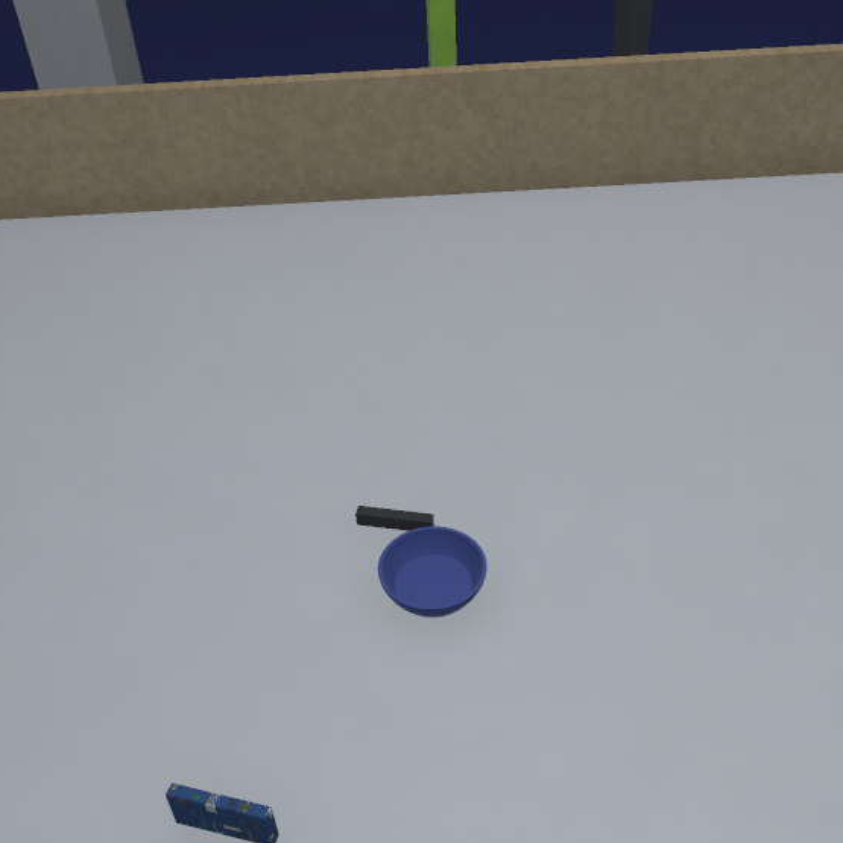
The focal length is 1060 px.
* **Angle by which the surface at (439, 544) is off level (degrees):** 63
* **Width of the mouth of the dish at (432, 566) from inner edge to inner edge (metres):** 0.081
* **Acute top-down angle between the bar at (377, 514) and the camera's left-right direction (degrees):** 12
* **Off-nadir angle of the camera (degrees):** 49
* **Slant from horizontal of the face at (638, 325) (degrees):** 0
